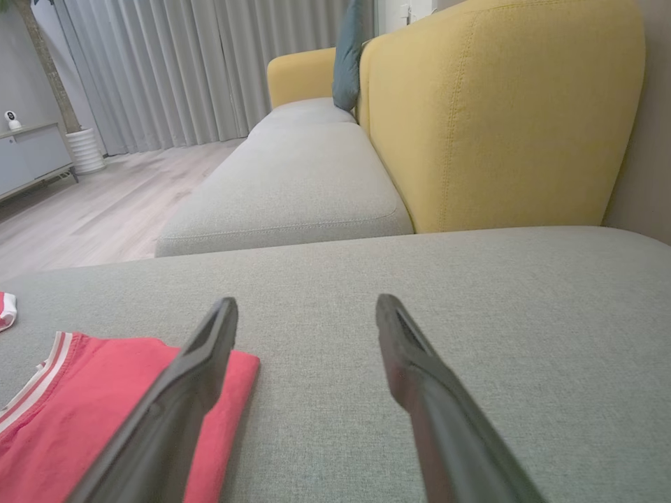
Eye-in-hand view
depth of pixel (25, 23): 2.6 meters
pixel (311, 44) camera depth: 3.5 meters
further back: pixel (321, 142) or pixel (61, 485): pixel (321, 142)
